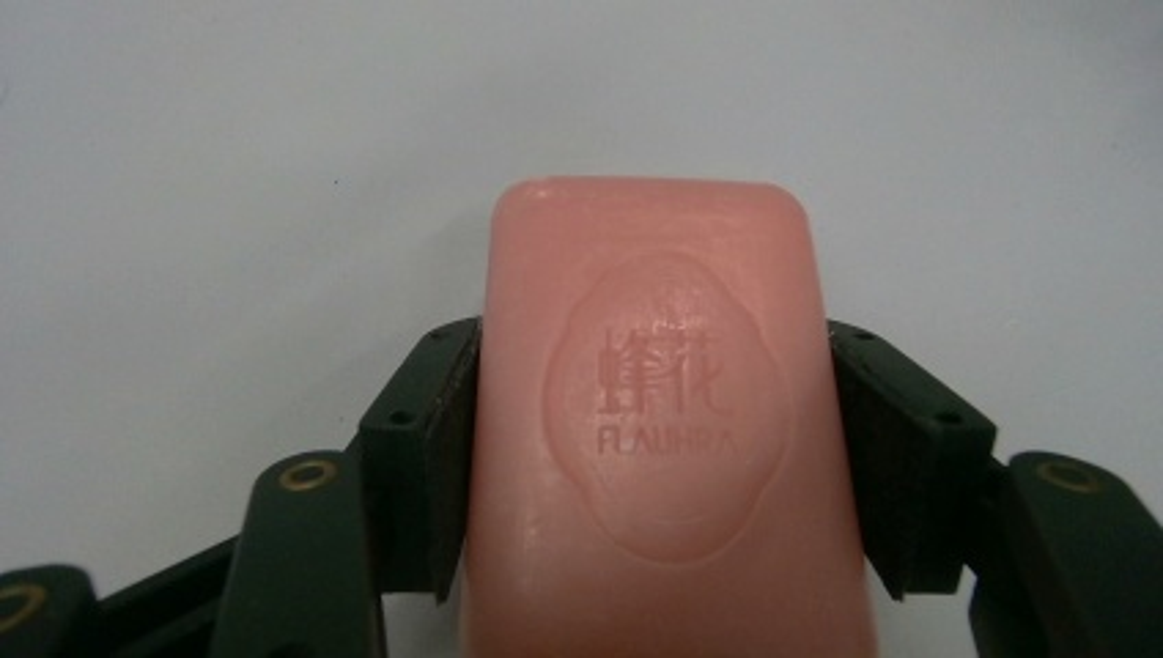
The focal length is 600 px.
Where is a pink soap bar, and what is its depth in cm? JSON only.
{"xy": [665, 538], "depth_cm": 7.3}
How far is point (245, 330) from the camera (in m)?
0.114
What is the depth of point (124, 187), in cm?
12.5
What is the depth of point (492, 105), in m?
0.136
